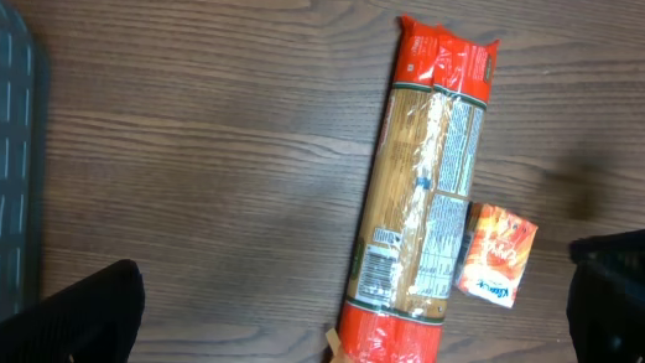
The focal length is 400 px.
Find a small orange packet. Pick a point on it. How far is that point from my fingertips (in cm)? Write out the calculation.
Where the fingertips would meet: pixel (347, 284), depth ≈ 9.5 cm
Small orange packet: pixel (500, 234), depth ≈ 33.3 cm
Forward = object depth - fingertip depth = 33.3 - 9.5 = 23.8 cm
Right of the fingertips ≈ 12.5 cm
Down from the fingertips ≈ 4.4 cm
Total distance = sqrt(forward^2 + right^2 + down^2) = sqrt(23.8^2 + 12.5^2 + 4.4^2) = 27.2 cm
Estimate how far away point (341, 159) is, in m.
0.350
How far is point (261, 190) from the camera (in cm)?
34.0
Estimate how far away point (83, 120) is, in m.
0.328
